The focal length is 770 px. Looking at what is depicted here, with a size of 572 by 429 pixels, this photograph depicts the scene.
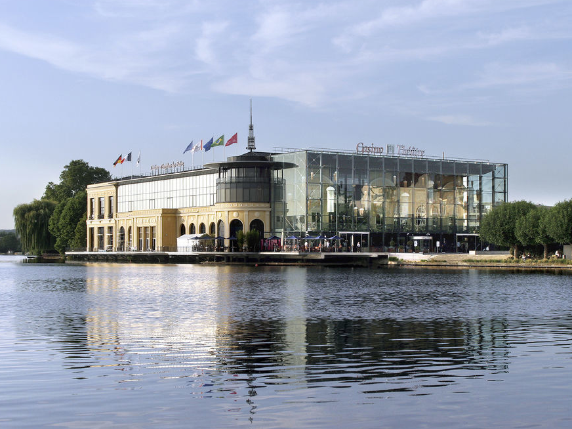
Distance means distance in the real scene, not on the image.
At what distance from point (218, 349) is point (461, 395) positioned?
10146 millimetres

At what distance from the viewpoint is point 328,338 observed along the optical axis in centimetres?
2865

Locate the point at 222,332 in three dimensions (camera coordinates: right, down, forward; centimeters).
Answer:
(-255, 472, 3062)

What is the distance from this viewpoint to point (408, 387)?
18683 mm

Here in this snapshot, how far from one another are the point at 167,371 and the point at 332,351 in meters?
6.18

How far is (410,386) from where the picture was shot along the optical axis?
1876 centimetres

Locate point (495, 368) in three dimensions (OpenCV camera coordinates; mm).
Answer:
(5906, 4353, 21565)

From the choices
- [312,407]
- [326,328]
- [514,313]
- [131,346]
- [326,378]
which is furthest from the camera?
[514,313]

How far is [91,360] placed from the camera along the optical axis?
23.4 meters

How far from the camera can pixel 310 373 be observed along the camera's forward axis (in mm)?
20766

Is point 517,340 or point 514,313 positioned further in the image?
point 514,313

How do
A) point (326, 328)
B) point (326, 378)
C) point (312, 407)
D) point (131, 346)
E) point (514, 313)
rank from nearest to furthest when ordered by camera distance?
1. point (312, 407)
2. point (326, 378)
3. point (131, 346)
4. point (326, 328)
5. point (514, 313)

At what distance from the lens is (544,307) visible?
4257cm

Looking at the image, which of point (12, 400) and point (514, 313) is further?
point (514, 313)

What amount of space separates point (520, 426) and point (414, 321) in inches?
788

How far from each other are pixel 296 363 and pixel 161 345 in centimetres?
625

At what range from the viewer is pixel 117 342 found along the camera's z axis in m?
27.4

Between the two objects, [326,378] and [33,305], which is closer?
[326,378]

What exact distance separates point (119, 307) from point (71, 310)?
2.83 meters

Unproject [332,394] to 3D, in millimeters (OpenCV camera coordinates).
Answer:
(1092, 4194, 17856)

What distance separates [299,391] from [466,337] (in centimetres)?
1267

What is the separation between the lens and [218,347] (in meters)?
26.1

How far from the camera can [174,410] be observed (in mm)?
16323
